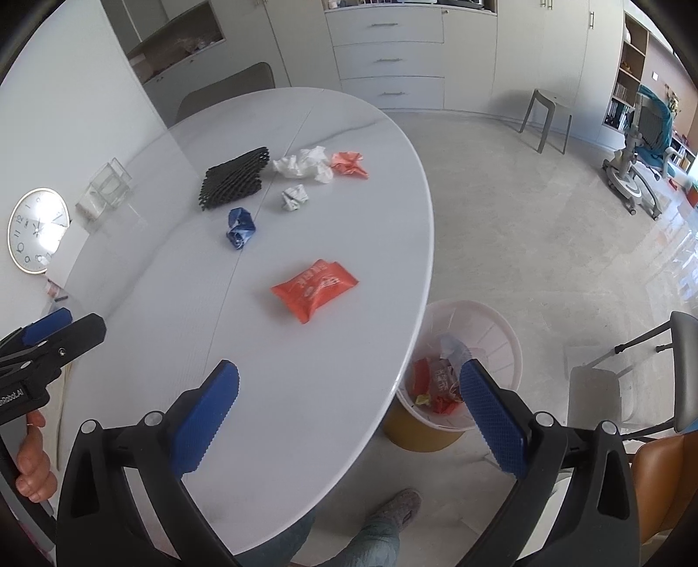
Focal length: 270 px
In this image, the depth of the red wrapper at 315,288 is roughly 26.6 centimeters.
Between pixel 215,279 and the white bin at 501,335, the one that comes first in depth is pixel 215,279.
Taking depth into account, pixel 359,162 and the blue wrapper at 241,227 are 20.5 centimeters apart.
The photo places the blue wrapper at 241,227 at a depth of 33.7 centimeters.
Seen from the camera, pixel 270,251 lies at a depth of 33.2 centimeters.
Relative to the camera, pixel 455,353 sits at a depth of 61.9 centimeters.
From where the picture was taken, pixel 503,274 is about 106.3 centimeters away.
